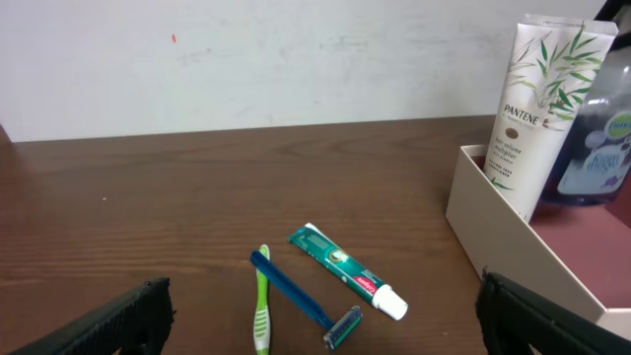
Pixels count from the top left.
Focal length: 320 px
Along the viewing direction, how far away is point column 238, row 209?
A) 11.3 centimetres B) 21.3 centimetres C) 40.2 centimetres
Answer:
C) 40.2 centimetres
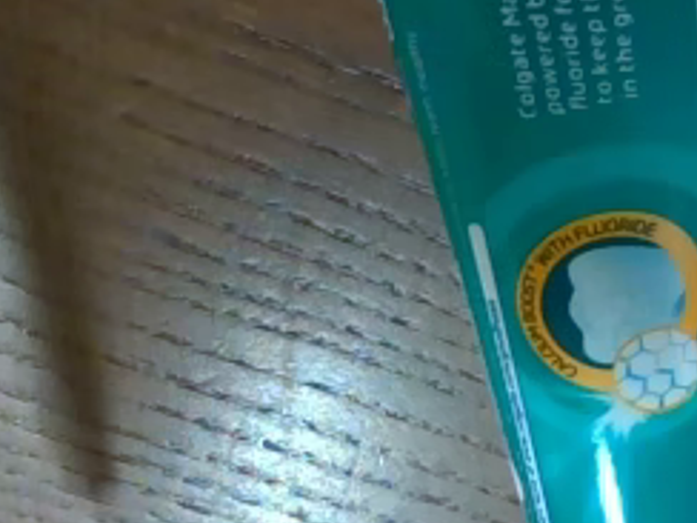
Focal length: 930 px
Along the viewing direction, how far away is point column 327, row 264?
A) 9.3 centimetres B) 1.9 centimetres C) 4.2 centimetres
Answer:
A) 9.3 centimetres
